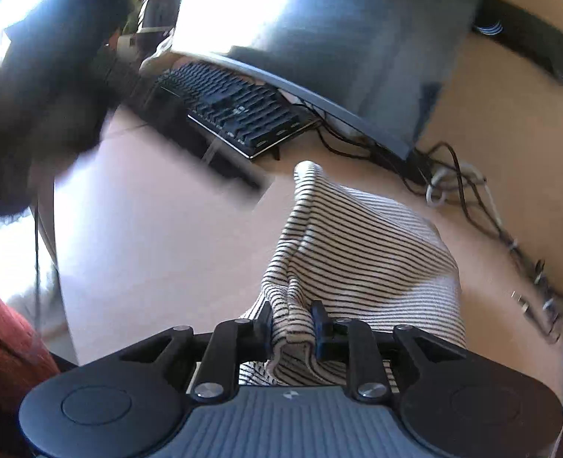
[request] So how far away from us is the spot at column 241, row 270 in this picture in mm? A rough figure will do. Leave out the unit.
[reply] 236
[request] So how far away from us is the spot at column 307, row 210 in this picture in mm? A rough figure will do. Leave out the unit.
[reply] 144
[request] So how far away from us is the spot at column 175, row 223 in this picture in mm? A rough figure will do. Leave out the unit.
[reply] 262
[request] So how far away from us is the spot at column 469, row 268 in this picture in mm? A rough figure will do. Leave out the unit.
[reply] 300
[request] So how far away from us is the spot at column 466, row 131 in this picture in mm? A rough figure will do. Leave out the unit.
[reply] 364
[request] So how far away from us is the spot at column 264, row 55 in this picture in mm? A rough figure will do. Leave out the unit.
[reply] 388
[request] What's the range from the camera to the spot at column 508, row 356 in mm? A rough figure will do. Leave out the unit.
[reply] 209
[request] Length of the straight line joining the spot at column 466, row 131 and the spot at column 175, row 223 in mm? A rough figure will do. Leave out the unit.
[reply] 446
